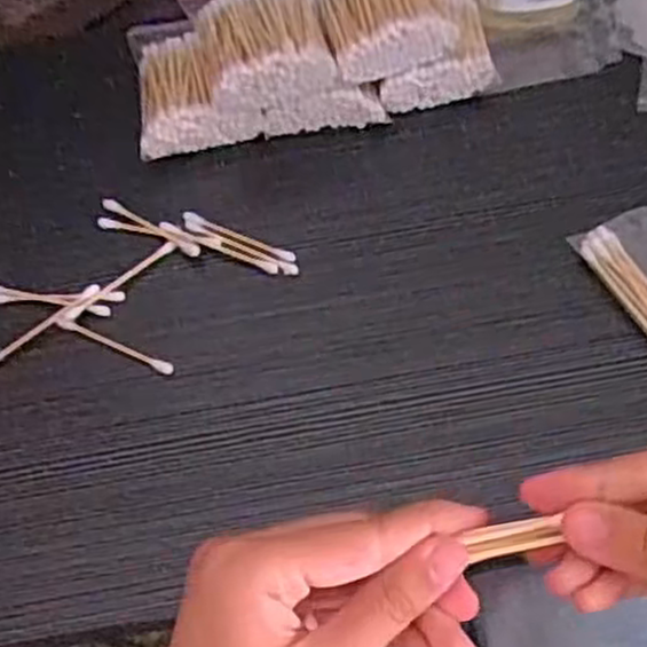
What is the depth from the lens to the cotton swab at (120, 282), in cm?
44.3
